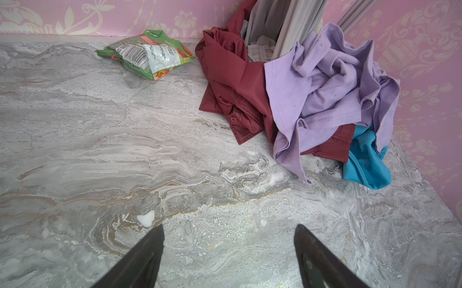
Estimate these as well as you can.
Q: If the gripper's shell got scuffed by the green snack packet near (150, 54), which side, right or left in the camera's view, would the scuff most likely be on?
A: left
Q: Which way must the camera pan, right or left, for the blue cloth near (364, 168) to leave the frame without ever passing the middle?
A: left
